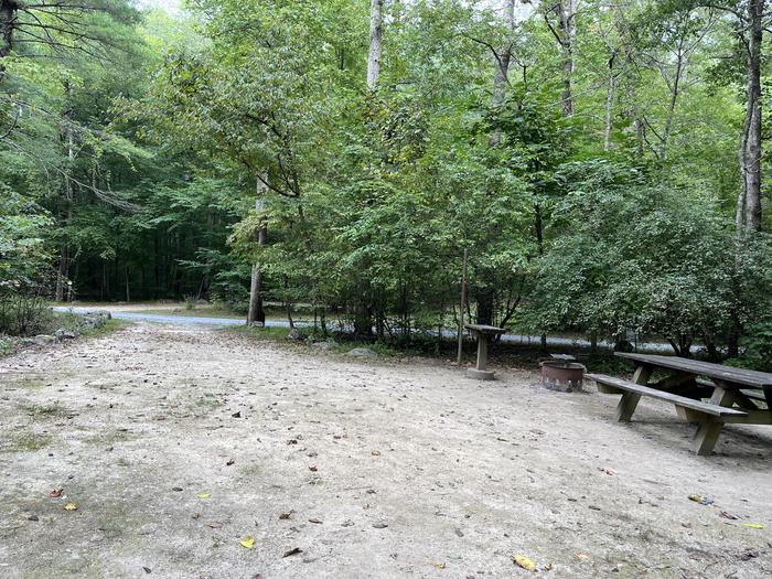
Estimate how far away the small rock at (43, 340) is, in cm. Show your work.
Edges: (33, 340), (57, 340)
True size ≈ 36.5 cm
Apparent size = 57 - 33 = 24 px
Focal length ≈ 480 px
Depth = focal length * true size / apparent size = 480 * 36.5 / 24 = 730.0 cm
